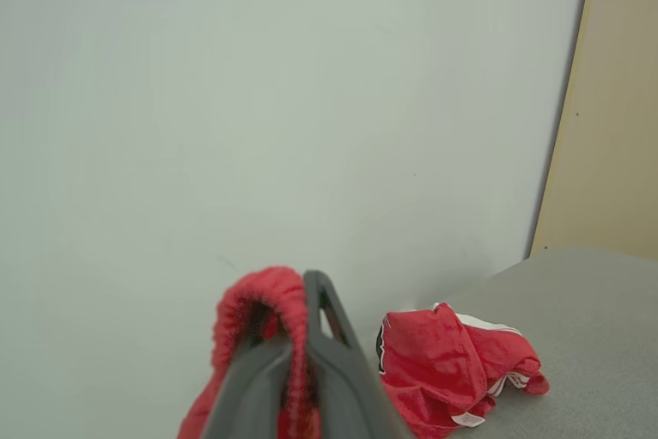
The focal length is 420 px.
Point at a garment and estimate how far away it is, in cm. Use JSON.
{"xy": [453, 356], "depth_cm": 50.2}
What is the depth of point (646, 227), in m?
1.185
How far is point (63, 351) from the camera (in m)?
0.571
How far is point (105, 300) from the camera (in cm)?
59.3
